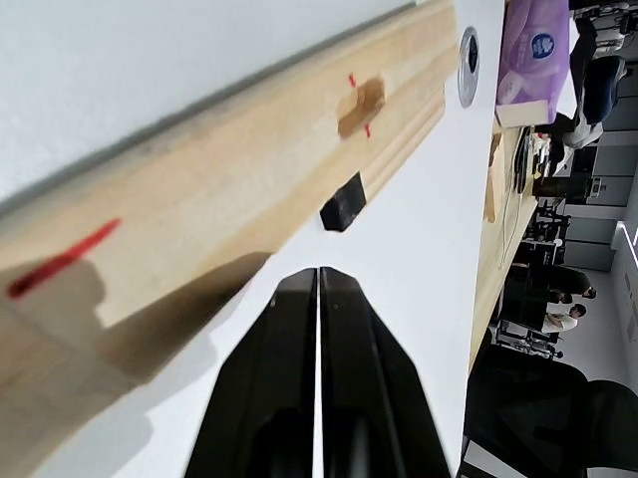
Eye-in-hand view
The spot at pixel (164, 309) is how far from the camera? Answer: 77 millimeters
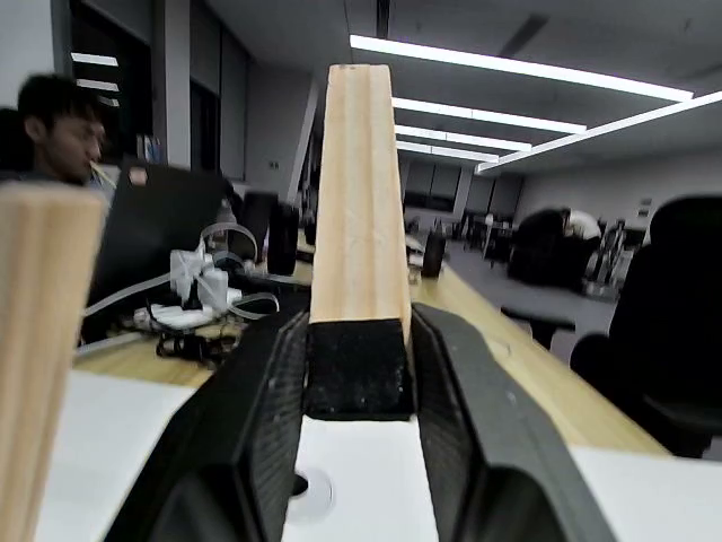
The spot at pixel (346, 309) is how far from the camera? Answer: 96 millimeters
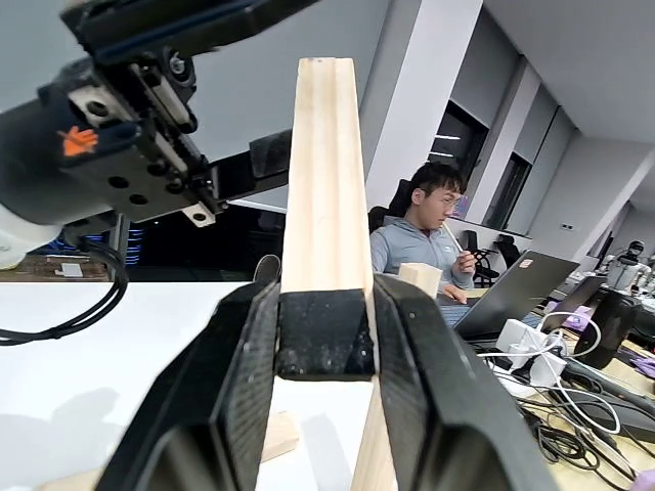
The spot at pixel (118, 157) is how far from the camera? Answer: 111 millimeters
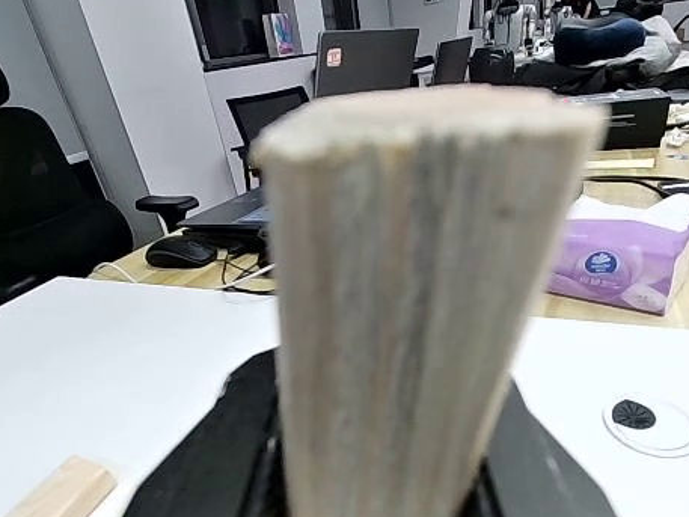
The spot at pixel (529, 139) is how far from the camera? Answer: 45 millimeters
